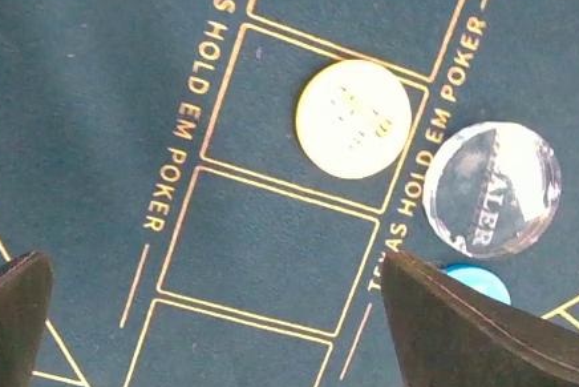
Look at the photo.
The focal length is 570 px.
Query: How far forward must the end effector still travel before its fingertips draw even with the yellow disc (centimeters)?
Result: 10.4 centimeters ahead.
Query: Relative to my fingertips, how far to the side is the yellow disc (centimeters)?
Result: Estimate: 5.8 centimeters right.
